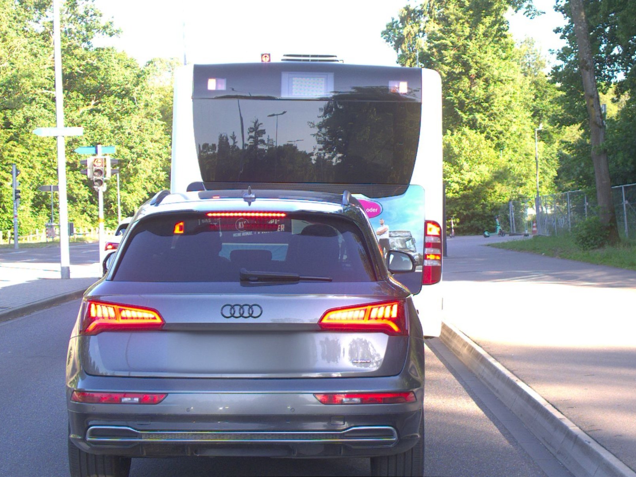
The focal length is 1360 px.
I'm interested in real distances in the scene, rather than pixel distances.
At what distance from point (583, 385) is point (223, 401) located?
4.87 m

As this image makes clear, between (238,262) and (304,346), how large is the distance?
0.55 meters

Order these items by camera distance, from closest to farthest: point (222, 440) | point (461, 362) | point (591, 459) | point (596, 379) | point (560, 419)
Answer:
1. point (222, 440)
2. point (591, 459)
3. point (560, 419)
4. point (596, 379)
5. point (461, 362)

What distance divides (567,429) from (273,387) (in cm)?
300

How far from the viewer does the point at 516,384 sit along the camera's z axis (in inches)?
441

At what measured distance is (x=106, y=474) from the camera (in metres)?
7.08

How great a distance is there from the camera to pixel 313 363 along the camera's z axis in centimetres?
662

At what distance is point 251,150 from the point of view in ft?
40.5

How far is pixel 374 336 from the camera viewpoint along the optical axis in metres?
6.72

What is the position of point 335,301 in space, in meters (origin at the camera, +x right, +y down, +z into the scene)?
(0.09, 0.30, 6.65)

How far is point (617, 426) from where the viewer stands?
870cm

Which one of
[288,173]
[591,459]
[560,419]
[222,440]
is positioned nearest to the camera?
[222,440]

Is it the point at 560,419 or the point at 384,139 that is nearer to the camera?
the point at 560,419

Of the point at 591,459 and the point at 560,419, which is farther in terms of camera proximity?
the point at 560,419

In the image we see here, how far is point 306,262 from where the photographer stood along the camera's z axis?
6.66 m

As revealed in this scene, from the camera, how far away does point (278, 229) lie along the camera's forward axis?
6.87m

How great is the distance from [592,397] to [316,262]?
3.99 metres

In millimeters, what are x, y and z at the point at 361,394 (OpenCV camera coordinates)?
(210, 742, 6531)

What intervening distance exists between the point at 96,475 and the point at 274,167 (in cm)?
568

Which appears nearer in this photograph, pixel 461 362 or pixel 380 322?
pixel 380 322

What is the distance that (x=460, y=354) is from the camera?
14861 mm

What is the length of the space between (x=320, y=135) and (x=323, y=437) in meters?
6.10

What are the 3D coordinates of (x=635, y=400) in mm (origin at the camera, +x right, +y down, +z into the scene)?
(2273, 1150, 9742)
